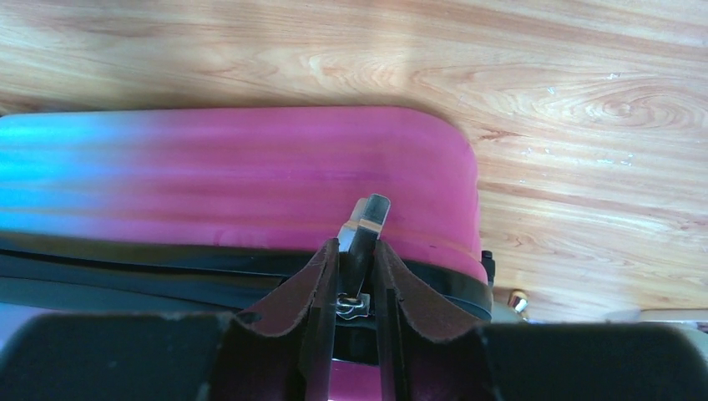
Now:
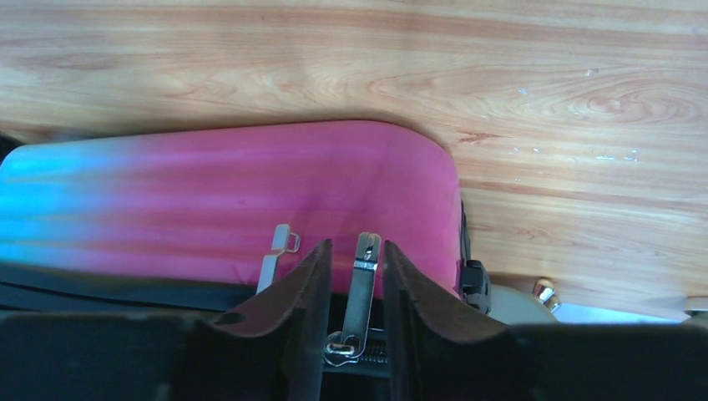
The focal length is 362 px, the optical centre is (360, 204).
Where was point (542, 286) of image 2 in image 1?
[517, 297]
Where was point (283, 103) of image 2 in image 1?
[321, 88]
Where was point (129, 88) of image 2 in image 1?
[161, 61]
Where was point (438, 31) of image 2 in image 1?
[494, 26]
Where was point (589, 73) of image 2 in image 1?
[611, 77]
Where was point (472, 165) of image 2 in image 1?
[485, 165]
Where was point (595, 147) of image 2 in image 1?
[599, 150]
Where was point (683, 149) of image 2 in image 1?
[671, 155]
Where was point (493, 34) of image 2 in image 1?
[541, 33]
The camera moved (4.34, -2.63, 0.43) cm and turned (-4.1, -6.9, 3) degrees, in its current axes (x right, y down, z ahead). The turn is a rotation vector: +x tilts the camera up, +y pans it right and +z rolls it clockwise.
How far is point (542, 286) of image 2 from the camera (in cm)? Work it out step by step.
In image 1: (517, 297)
Lens distortion: small
Corrected for the turn = (517, 297) rotated by (4.1, 6.9, -3) degrees = (573, 265)
Shift in x = 573 - 542 = 31 px
Pixels from centre = 573 - 360 = 213 px
Depth = (focal length * move right - pixels from centre * move ahead) / shift = (362 * 4.34 - 213 * 0.43) / 31 = (1571.08 - 91.59) / 31 = 1479.49 / 31 = 47.7 cm
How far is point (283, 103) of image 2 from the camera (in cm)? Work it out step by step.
In image 1: (321, 88)
Lens distortion: small
Corrected for the turn = (321, 88) rotated by (4.1, 6.9, -3) degrees = (357, 61)
Shift in x = 357 - 283 = 74 px
Pixels from centre = 357 - 360 = -3 px
Depth = (focal length * move right - pixels from centre * move ahead) / shift = (362 * 4.34 - (-3) * 0.43) / 74 = (1571.08 - (-1.29)) / 74 = 1572.37 / 74 = 21.2 cm
